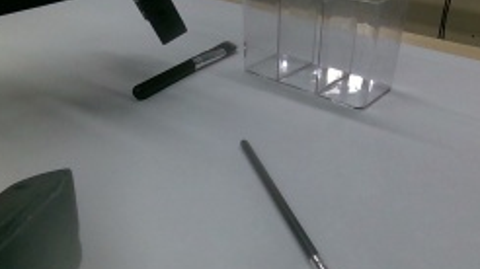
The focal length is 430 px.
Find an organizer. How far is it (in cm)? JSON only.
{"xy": [324, 0], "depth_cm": 31.2}
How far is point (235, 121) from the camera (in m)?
0.33
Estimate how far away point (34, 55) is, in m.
0.45
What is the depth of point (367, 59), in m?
0.31
